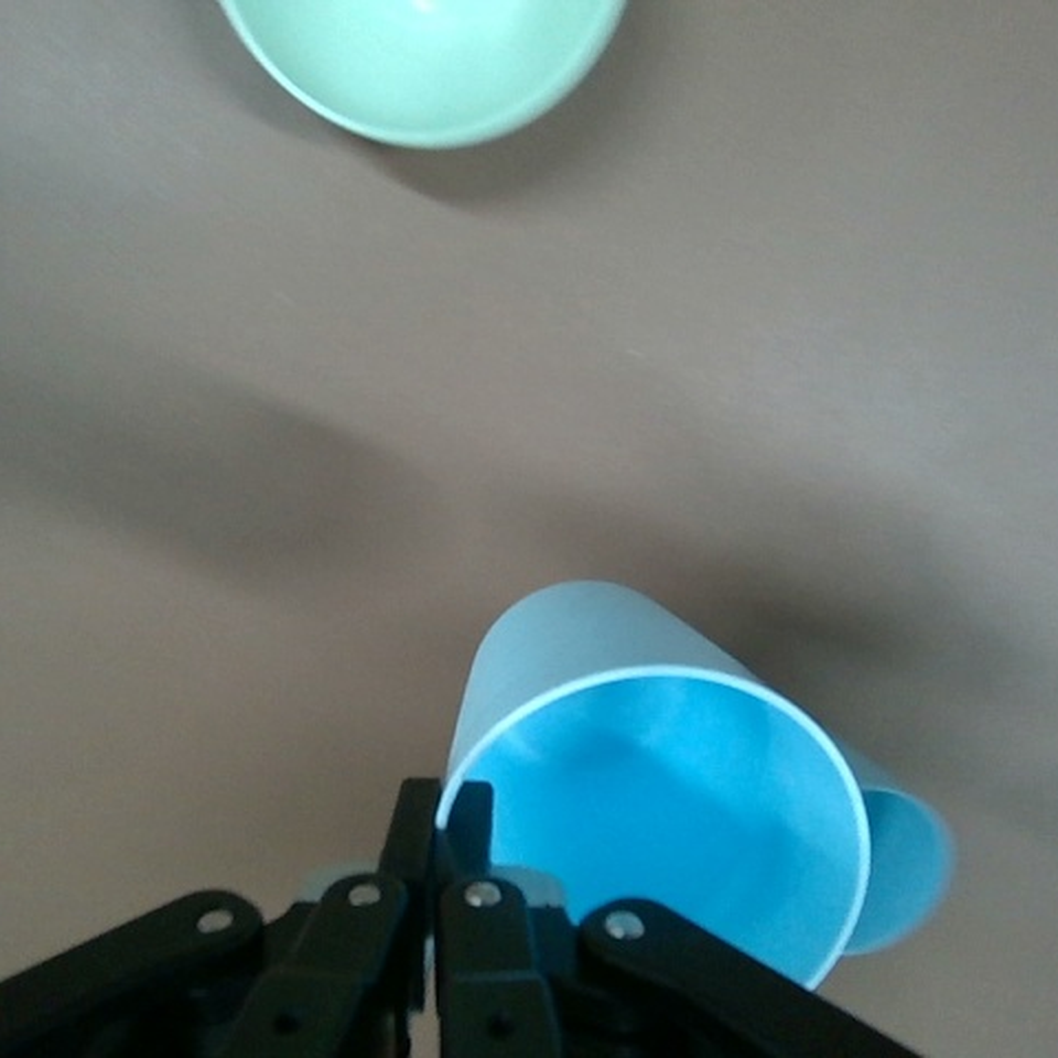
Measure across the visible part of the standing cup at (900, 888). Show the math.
True size ≈ 6.2 cm
Opposite edges: (895, 943), (911, 794)
Apparent size = √((911 - 895)² + (943 - 794)²) = 150 px
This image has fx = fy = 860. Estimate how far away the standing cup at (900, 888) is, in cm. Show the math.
Distance from the camera = focal length · true size / apparent size = 860 · 6.2 / 150 = 35.5 cm
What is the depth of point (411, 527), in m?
0.368
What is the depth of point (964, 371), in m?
0.362
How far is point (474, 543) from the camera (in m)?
0.371
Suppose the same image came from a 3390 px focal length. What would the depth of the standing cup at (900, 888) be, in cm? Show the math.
Distance from the camera = focal length · true size / apparent size = 3390 · 6.2 / 150 = 140.1 cm
